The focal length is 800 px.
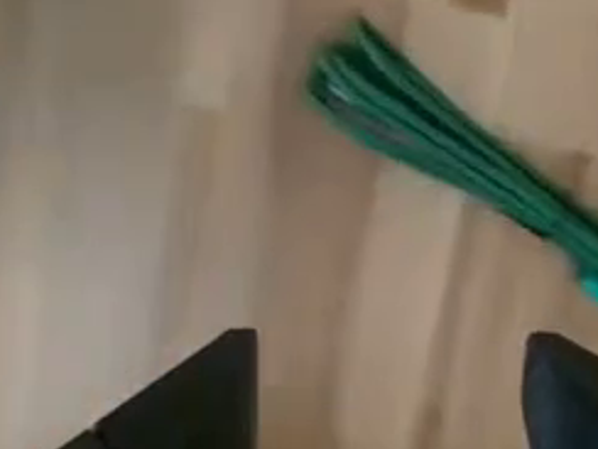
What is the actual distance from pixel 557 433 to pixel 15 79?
8.34 inches

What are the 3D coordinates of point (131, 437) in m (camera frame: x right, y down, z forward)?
(-0.016, 0.020, 0.074)

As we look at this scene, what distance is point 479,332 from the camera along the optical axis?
11.45 inches

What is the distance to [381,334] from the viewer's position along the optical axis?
0.938ft

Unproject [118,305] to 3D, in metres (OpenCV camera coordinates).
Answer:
(-0.061, 0.028, 0.271)

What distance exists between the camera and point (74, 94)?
0.256 metres

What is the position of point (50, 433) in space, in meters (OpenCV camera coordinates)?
(-0.086, 0.072, 0.276)

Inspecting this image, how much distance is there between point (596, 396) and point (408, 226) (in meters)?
0.198

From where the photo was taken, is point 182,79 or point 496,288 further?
point 496,288

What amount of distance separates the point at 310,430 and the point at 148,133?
12.1 cm

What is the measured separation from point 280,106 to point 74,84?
66mm

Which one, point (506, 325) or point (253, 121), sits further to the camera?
point (506, 325)

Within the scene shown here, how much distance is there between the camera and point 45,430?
27.6 cm

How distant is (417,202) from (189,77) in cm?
8.9

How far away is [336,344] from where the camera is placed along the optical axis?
0.933 feet

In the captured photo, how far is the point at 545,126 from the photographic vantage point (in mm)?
278

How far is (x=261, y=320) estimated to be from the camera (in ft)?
0.915

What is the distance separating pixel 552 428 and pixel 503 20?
0.667ft

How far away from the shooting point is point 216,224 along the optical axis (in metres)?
0.270

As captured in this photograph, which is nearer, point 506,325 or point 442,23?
point 442,23

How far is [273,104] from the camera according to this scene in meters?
0.264
